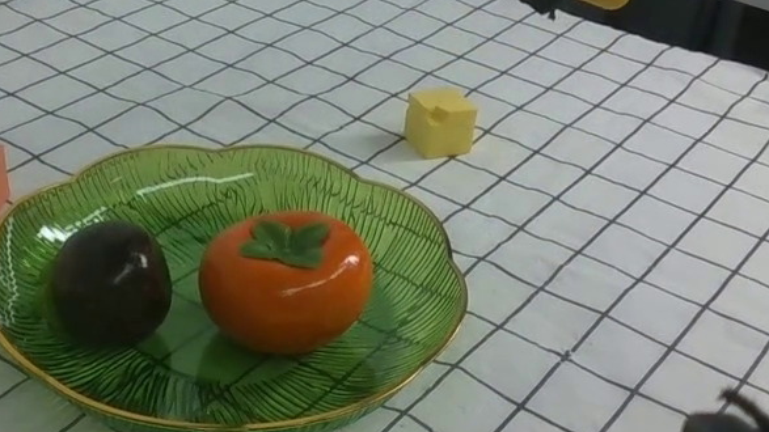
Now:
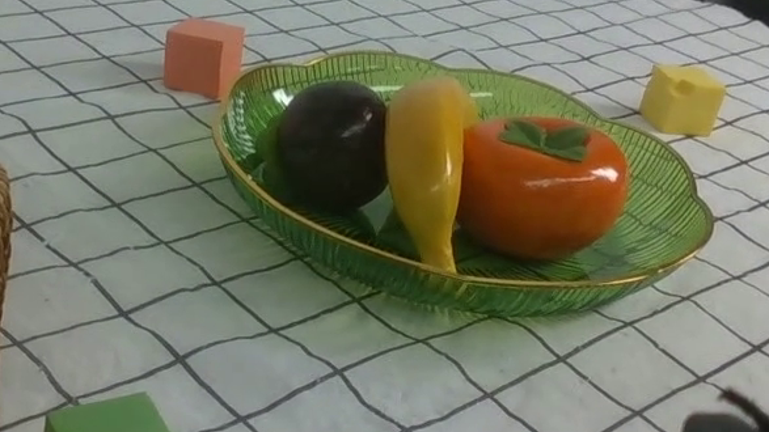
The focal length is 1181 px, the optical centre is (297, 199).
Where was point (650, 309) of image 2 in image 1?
[423, 388]
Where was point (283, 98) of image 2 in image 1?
[53, 238]
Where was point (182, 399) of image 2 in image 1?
out of view
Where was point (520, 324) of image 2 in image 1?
out of view
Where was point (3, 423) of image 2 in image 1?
out of view
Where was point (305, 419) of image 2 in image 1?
out of view
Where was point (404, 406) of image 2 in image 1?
out of view
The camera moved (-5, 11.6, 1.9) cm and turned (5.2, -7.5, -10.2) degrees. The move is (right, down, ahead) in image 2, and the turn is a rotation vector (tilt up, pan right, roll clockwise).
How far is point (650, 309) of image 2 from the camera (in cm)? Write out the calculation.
Same point in image 1: (423, 388)
Lens distortion: small
Corrected for the turn = (423, 388) rotated by (-5.2, 7.5, 10.2) degrees = (539, 539)
Disparity in y = 539 − 309 = 230 px
Pixels from centre = 539 − 199 = 340 px
Depth = (focal length × move down − pixels from centre × move ahead) / disparity = (1181 × 11.6 − 340 × 1.9) / 230 = (13699.6 − 646) / 230 = 13053.6 / 230 = 56.8 cm
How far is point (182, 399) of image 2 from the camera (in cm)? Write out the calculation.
Same point in image 1: out of view, so can't triangulate
Estimated depth ≈ 45.2 cm
